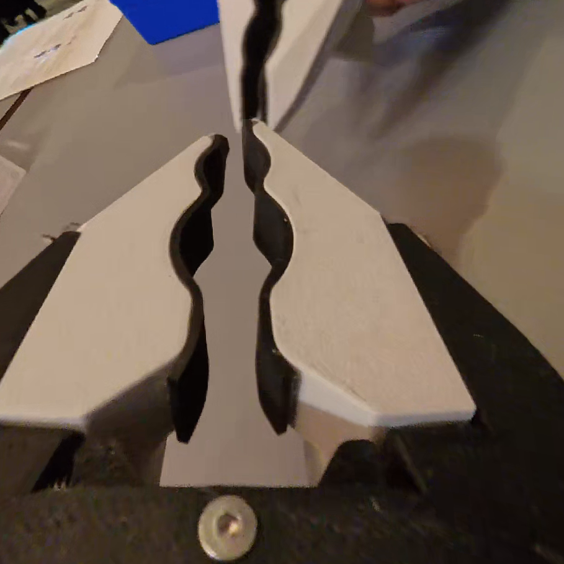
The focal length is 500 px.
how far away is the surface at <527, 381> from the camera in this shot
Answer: 0.076 m
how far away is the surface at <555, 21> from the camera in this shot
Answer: 0.249 m
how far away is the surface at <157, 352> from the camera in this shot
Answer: 0.074 m
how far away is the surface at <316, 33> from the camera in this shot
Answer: 0.173 m
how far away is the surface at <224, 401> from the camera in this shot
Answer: 0.214 m
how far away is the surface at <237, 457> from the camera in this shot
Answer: 0.200 m
